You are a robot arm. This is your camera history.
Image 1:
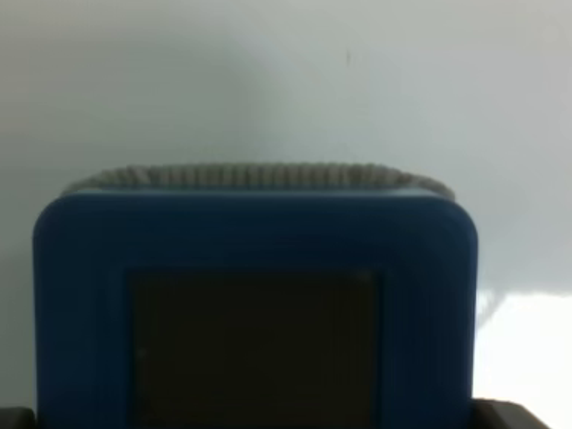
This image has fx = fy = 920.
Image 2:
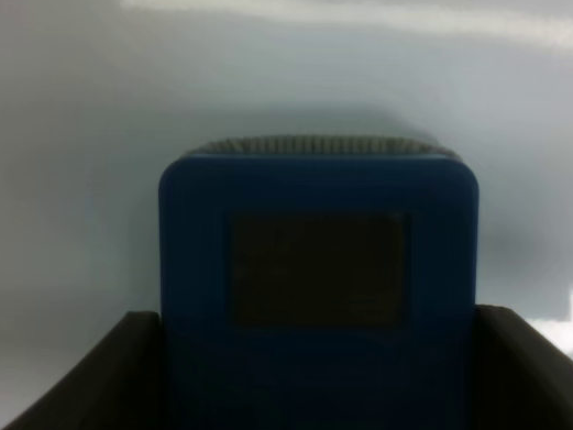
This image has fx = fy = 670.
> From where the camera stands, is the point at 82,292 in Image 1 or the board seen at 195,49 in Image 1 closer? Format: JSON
{"value": "point at 82,292 in Image 1"}
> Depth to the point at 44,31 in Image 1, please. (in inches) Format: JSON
{"value_in": 6.8}
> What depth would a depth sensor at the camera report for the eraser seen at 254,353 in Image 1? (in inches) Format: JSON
{"value_in": 4.7}
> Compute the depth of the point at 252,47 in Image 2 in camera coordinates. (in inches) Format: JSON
{"value_in": 5.3}
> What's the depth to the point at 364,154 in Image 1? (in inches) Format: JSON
{"value_in": 7.2}
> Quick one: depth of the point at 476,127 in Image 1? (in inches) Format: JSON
{"value_in": 7.2}
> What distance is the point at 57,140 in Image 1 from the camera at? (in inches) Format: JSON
{"value_in": 6.9}
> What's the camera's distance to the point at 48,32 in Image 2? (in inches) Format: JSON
{"value_in": 5.3}
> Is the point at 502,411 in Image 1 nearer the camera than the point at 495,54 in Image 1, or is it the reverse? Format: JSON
{"value": "point at 502,411 in Image 1"}
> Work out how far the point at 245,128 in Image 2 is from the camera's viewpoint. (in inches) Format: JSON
{"value_in": 5.4}
